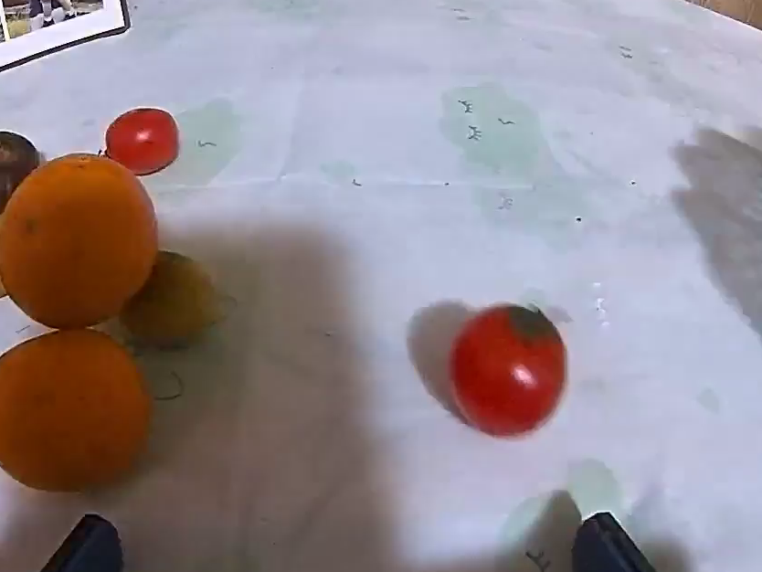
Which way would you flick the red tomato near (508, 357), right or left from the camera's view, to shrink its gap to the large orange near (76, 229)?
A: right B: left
B
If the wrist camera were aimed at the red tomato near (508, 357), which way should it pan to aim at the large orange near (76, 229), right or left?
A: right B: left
B
